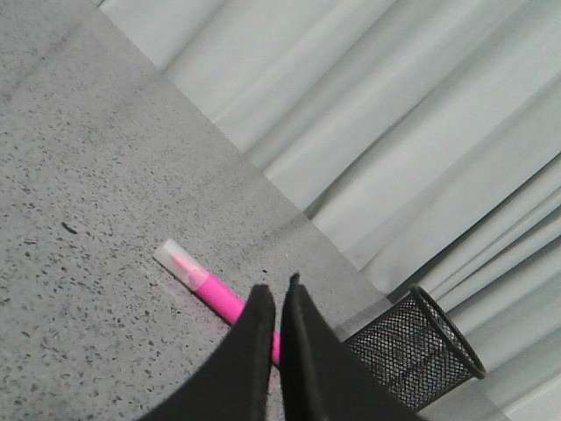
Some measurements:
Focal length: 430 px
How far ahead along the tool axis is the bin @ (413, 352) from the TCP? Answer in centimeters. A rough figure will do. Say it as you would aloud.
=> eighteen centimetres
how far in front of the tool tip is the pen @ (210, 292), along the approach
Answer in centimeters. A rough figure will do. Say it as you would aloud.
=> fourteen centimetres
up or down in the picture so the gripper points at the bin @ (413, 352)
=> down
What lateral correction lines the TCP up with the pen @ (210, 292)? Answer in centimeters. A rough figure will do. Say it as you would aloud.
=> four centimetres to the left
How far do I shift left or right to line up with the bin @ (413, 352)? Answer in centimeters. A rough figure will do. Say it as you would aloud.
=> eleven centimetres to the right
